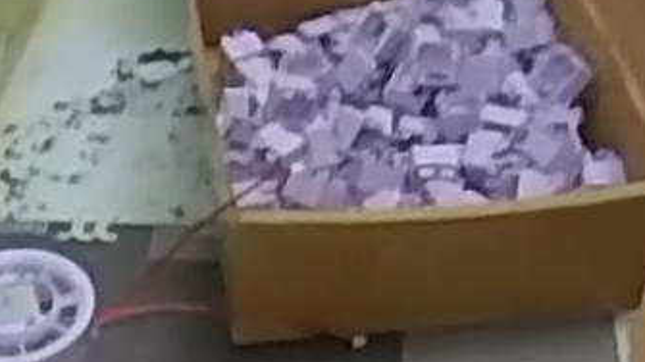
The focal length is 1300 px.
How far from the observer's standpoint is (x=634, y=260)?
53.2cm

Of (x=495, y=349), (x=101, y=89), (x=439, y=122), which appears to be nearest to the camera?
(x=495, y=349)

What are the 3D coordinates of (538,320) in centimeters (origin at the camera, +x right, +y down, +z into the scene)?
(8.9, 5.8, 54.1)

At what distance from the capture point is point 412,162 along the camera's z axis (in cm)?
57.2

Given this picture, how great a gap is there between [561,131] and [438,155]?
5.4 centimetres

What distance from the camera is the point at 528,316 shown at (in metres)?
0.539

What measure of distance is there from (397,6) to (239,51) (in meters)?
0.080

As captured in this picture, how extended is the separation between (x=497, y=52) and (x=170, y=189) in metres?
0.167

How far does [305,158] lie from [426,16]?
0.370ft

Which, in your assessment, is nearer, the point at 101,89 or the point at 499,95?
the point at 499,95

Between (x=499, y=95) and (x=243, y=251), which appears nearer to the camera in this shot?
(x=243, y=251)

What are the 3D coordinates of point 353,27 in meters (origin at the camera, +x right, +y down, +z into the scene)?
(0.015, -0.075, 0.641)

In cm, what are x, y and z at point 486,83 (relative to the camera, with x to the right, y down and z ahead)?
(7.5, -4.5, 60.6)

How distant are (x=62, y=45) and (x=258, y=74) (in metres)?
0.132

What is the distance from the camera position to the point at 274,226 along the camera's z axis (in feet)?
1.568

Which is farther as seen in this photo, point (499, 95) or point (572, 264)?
point (499, 95)

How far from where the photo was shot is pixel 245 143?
0.574 meters

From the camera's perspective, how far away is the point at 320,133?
1.905ft

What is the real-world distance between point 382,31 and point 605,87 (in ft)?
0.364

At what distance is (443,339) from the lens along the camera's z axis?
1.750 ft

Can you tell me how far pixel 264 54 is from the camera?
627mm

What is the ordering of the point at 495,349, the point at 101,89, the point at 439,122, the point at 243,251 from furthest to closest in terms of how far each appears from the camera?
the point at 101,89 > the point at 439,122 > the point at 495,349 > the point at 243,251

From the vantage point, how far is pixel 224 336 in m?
0.530
